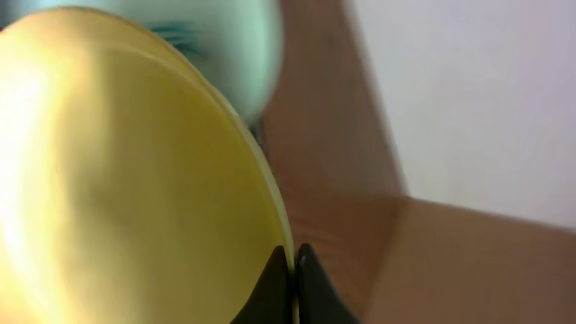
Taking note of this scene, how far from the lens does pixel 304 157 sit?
429 mm

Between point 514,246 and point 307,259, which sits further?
point 514,246

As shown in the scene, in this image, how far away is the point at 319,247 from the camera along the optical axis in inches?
19.22

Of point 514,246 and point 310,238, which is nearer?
point 310,238

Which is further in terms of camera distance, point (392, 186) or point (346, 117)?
point (392, 186)

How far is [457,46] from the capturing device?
439 millimetres

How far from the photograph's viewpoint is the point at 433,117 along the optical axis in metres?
0.572

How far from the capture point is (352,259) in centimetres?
59.1

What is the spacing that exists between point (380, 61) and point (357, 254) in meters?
0.384

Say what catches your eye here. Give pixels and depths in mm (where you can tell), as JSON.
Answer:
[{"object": "pale mint plate", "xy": [229, 45]}, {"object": "round yellow plate", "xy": [117, 180], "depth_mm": 133}]

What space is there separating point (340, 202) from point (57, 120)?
1.487 feet

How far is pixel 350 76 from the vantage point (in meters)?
0.510

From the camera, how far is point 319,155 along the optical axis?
1.505 ft

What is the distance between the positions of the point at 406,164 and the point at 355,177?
228 mm

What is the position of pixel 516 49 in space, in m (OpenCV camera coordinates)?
(0.324, -0.156, 0.406)

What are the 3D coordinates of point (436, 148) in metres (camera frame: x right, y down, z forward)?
(0.330, -0.026, 0.632)

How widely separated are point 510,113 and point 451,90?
0.330 ft

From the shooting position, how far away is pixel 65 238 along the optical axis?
0.467ft
